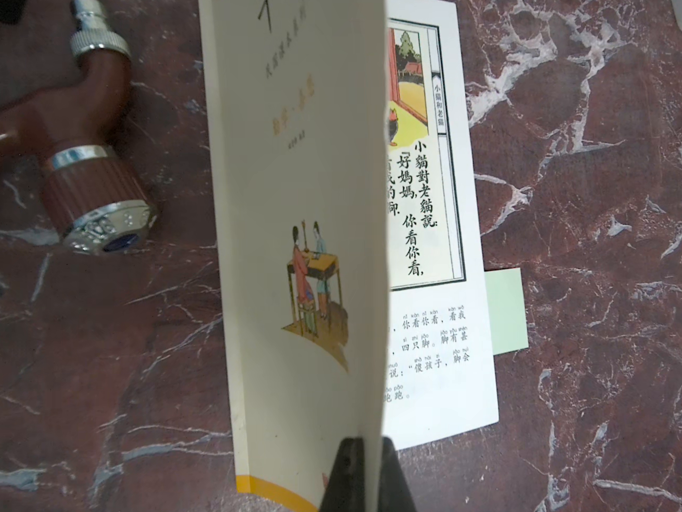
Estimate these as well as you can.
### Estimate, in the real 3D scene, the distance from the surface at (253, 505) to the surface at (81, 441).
3.5 inches

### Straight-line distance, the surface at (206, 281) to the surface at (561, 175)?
The distance is about 9.8 inches.

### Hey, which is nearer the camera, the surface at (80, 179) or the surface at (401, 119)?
The surface at (80, 179) is closer.

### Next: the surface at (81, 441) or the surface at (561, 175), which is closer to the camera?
It looks like the surface at (81, 441) is nearer.

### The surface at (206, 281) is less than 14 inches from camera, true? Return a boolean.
True

